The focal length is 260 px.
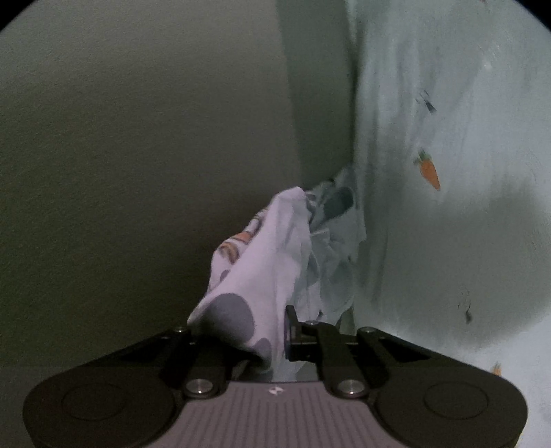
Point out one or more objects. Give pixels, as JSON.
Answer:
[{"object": "white garment", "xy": [269, 262]}]

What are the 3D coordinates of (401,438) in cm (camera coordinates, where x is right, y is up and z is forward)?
(2.6, -4.0, 3.7)

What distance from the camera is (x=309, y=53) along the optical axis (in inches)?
9.68

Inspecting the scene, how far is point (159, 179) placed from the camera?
126 millimetres

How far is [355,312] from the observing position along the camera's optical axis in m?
0.520

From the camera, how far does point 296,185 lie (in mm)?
266

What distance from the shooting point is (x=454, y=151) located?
0.341 m

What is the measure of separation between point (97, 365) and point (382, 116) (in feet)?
1.635

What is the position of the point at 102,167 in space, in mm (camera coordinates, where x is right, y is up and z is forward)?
(-79, 35, 95)

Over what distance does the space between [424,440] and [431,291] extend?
0.471m

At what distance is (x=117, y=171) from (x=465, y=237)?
488 millimetres

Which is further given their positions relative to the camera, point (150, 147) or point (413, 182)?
point (413, 182)

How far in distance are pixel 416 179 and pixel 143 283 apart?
438 mm

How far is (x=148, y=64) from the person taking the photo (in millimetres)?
99

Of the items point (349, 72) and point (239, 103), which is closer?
point (239, 103)

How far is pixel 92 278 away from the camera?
10.1cm

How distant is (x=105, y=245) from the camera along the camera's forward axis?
0.105m

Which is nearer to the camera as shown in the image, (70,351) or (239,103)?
(70,351)
